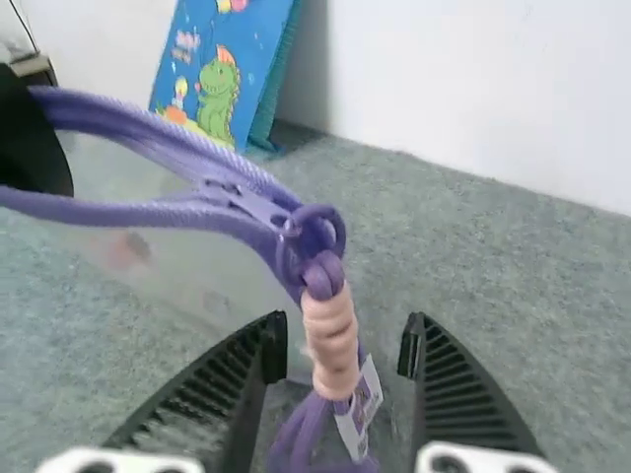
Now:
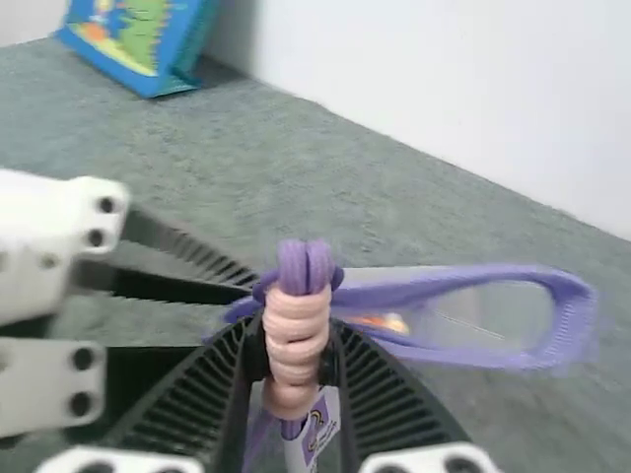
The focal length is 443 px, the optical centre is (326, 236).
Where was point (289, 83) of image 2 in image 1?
[372, 134]
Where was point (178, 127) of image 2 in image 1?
hidden
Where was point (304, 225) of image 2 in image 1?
[408, 300]
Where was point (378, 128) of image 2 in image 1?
[479, 170]
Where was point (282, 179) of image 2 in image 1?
[376, 245]
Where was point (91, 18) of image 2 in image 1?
[173, 100]
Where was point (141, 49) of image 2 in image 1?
[219, 125]
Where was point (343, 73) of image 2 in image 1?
[432, 115]
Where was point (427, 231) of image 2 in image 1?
[568, 295]
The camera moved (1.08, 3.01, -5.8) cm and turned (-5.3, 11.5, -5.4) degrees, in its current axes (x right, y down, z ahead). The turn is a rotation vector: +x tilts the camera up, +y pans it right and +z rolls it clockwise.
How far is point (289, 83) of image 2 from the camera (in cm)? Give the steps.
In image 1: (372, 134)
Lens distortion: small
Corrected for the turn = (372, 134) rotated by (5.3, -11.5, 5.4) degrees = (294, 91)
Disparity in y = 91 − 83 = 8 px, too small to triangulate
Estimated depth ≈ 58.8 cm
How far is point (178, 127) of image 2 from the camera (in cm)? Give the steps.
In image 1: hidden, so can't triangulate
Estimated depth ≈ 49.0 cm
